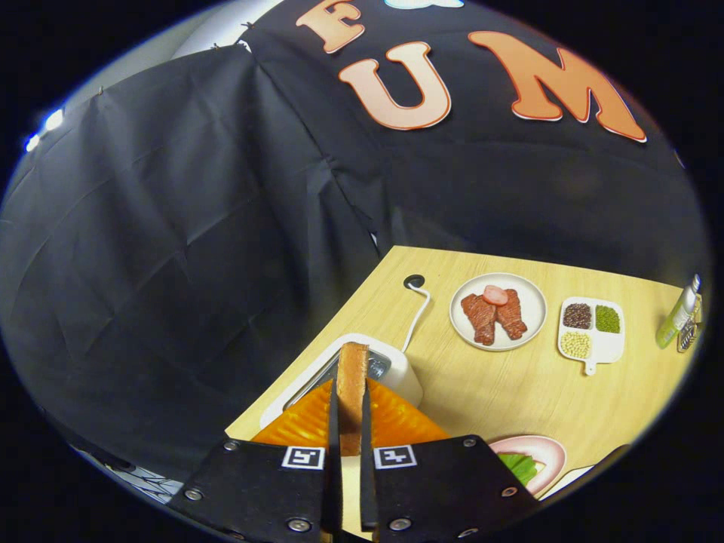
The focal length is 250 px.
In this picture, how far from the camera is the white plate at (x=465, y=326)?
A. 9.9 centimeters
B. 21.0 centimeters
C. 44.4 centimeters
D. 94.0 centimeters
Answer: C.
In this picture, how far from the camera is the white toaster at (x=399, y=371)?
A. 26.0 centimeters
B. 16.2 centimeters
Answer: A.
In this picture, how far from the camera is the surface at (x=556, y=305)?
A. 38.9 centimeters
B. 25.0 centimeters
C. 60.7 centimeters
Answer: A.
